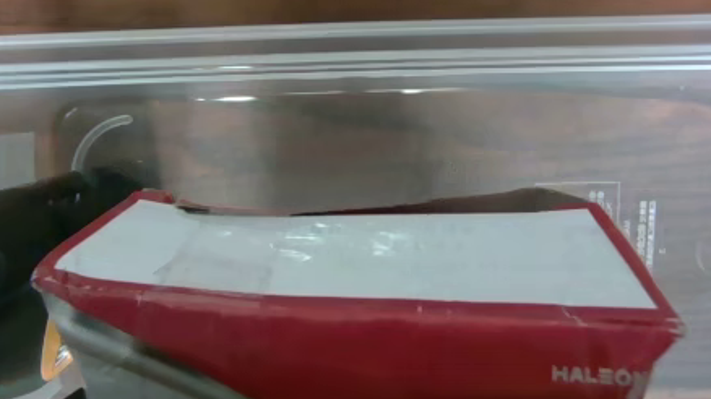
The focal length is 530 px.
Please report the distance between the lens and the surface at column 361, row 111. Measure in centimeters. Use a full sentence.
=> The surface at column 361, row 111 sits 18.2 cm from the camera.
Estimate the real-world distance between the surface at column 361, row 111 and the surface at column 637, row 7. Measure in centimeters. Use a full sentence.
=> Measured point to point, the surface at column 361, row 111 and the surface at column 637, row 7 are 9.8 cm apart.
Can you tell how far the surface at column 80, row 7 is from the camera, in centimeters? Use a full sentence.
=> The depth of the surface at column 80, row 7 is 17.2 cm.
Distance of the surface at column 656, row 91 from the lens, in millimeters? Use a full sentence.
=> The surface at column 656, row 91 sits 184 mm from the camera.
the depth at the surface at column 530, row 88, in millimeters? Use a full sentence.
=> The surface at column 530, row 88 is at a depth of 182 mm.
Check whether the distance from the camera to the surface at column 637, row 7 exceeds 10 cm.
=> yes
